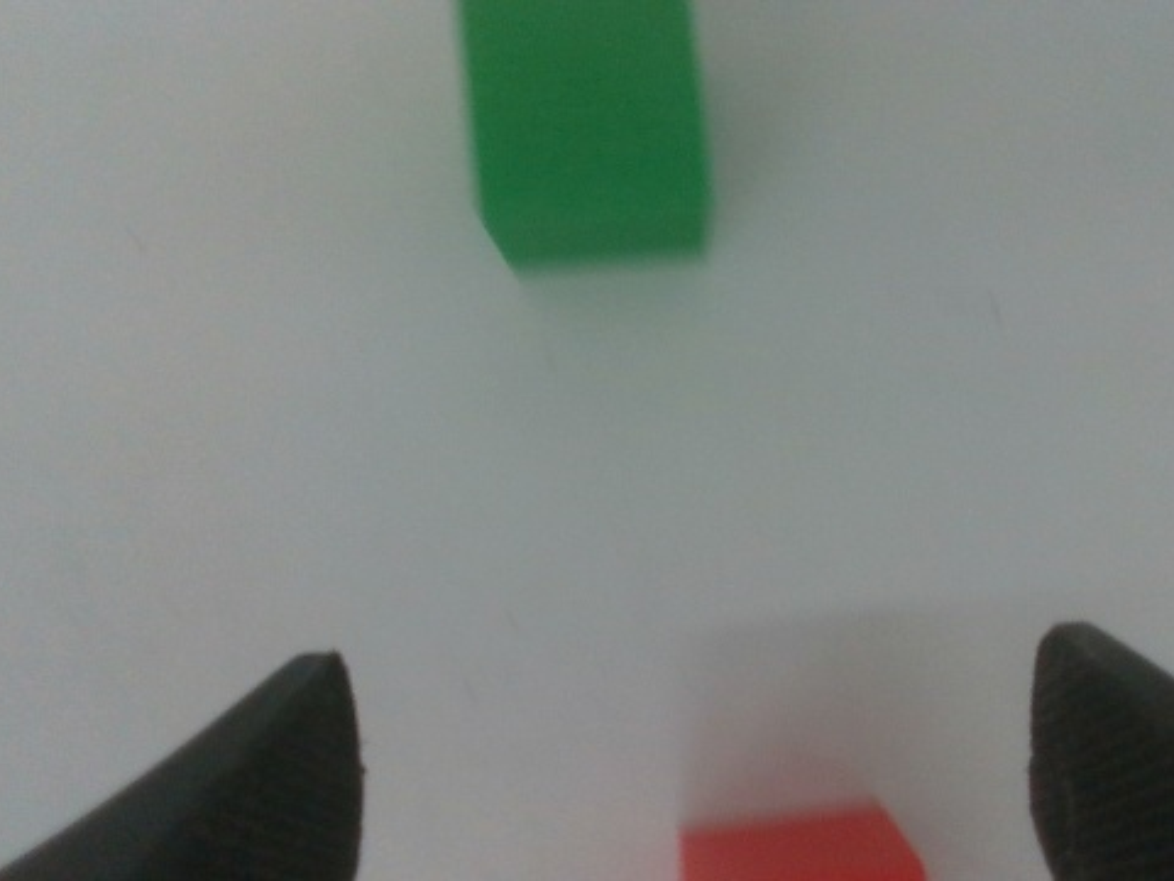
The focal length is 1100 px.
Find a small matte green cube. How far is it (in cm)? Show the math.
Position in the image: (585, 96)
Endpoints: (472, 135), (701, 114)
Span in the image = sqrt((701 - 472)**2 + (135 - 114)**2) = 230 px
Physical span ~ 4.7 cm
Distance = focal length * physical span / span in the image = 1100 * 4.7 / 230 = 22.5 cm
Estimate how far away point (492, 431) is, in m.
0.278
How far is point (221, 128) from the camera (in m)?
0.284
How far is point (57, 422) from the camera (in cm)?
27.8
